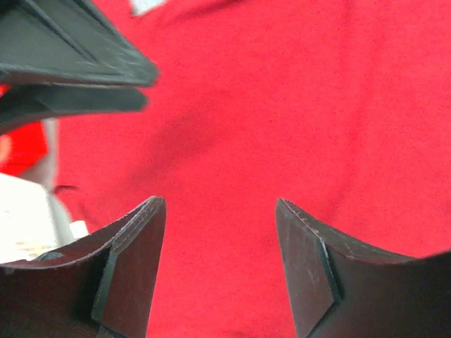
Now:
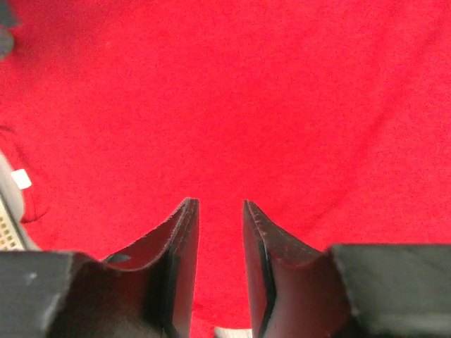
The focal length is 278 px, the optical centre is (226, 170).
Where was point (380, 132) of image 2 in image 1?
[369, 121]
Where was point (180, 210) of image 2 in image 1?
on the gripper
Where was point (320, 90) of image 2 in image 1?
[312, 102]
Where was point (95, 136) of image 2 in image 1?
[141, 179]
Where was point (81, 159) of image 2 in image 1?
[128, 202]
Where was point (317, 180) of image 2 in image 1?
[327, 175]
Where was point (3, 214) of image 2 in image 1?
hidden
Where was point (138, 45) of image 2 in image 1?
[174, 103]
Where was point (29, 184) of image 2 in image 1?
[86, 232]
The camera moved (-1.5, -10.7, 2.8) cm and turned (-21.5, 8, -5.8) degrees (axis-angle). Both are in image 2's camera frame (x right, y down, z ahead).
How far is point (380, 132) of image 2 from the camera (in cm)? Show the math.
Same point in image 1: (369, 121)
Lens distortion: small
With the camera's turn undone = (369, 121) rotated by (21.5, -8, 5.8) degrees = (348, 22)
Disparity in y = 22 - 132 = -110 px
Pixels from centre = 22 - 170 = -148 px
Depth = (focal length · move down - pixels from centre · move ahead) / disparity = (278 · (-10.7) - (-148) · 2.8) / (-110) = (-2974.6 - (-414.4)) / (-110) = -2560.2 / (-110) = 23.3 cm
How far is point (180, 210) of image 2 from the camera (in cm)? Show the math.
Same point in image 1: it moves with the camera, so can't triangulate
Depth by eye ≈ 12.2 cm
